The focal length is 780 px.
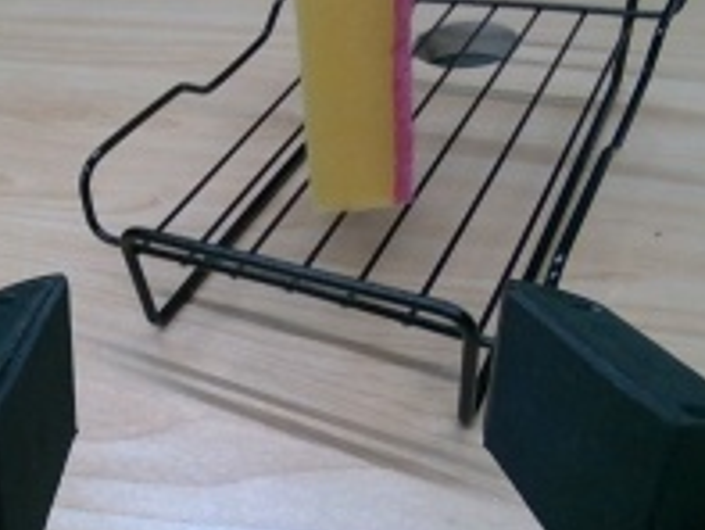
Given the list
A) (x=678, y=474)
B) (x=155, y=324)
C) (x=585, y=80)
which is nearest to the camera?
(x=678, y=474)

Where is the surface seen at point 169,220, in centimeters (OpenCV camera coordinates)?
(-7.0, -1.7, 29.0)

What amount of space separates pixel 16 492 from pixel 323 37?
0.158 metres

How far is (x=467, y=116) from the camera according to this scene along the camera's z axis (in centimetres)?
34.4

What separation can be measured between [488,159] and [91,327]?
0.168 m

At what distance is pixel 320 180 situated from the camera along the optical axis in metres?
0.233

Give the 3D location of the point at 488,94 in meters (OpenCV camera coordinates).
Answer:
(0.057, -0.074, 0.361)

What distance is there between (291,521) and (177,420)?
5.0 centimetres

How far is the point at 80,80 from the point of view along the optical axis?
41.1 cm

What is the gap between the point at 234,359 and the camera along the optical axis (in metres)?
0.247

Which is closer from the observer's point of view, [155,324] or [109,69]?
[155,324]

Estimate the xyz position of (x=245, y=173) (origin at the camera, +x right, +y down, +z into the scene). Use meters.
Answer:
(-0.046, -0.038, 0.329)

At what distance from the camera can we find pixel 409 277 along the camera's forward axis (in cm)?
27.3

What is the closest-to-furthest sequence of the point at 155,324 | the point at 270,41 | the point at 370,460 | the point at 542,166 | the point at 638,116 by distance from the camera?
the point at 370,460 → the point at 155,324 → the point at 542,166 → the point at 638,116 → the point at 270,41

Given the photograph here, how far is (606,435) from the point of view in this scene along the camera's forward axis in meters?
0.083

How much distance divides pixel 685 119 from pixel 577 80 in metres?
0.050

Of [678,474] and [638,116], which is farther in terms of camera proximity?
[638,116]

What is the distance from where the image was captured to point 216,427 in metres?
0.227

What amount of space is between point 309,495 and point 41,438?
13.7 cm

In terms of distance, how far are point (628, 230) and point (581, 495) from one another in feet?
0.696

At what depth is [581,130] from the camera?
1.097 ft

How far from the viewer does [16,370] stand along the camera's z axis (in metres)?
0.073

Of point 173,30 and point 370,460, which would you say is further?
point 173,30
